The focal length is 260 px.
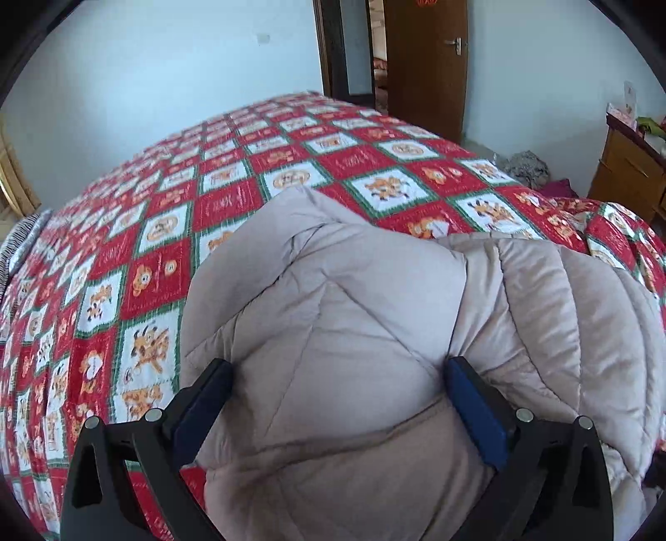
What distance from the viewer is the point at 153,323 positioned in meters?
0.193

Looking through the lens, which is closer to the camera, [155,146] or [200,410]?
[200,410]

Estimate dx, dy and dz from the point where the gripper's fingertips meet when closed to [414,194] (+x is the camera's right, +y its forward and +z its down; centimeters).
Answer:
(9.2, 14.7, -14.2)

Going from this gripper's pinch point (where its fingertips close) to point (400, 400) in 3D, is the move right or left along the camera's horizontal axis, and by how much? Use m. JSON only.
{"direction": "right", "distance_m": 0.028}

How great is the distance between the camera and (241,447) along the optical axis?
0.304 feet

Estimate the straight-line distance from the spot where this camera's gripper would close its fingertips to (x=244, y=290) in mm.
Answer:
58

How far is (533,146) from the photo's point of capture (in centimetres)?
113.2

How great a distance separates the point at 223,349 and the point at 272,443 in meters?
0.053

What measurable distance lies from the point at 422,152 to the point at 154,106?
198.3cm

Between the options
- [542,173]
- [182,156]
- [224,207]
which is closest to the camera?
[224,207]

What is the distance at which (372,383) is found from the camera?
10.1 cm

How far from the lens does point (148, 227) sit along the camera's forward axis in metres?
0.300

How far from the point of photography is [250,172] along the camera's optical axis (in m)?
0.356

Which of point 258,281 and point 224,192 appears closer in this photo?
point 258,281

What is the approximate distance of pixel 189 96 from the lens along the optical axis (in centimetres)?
125.7

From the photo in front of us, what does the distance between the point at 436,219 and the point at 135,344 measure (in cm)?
32.3

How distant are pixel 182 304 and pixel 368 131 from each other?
0.431m

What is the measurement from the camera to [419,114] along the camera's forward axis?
1897 millimetres

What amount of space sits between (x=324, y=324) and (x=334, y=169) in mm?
276

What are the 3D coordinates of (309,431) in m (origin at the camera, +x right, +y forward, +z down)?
(-0.011, 0.092, 0.059)

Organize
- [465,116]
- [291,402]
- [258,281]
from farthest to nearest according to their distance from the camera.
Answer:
[465,116] → [258,281] → [291,402]

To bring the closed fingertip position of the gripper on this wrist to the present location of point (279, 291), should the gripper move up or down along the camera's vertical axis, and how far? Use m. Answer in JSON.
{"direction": "up", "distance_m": 0.032}

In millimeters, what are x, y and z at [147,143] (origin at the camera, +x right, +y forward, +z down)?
(-1414, 1311, -1069)

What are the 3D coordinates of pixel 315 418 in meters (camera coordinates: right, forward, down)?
(-0.008, 0.095, 0.054)

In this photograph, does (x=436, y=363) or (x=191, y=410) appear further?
(x=436, y=363)

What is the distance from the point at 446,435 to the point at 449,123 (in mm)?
2266

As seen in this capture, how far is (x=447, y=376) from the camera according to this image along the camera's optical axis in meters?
0.105
